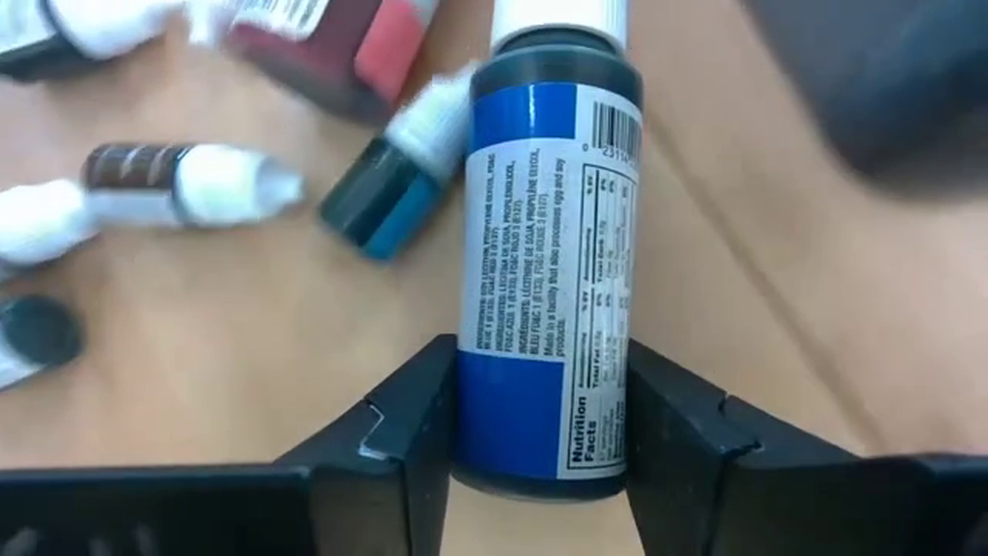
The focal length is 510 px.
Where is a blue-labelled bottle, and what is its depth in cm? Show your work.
Location: (548, 232)
Endpoints: (464, 243), (632, 251)
Size in pixels = sqrt((632 - 464)^2 + (251 - 243)^2) = 168 px
Actual size ≈ 3.0 cm
Distance from the camera = focal length * actual size / size in pixels = 510 * 3.0 / 168 = 9.1 cm
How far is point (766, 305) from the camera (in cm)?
10.9
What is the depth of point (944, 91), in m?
0.086
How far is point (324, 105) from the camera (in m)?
0.119
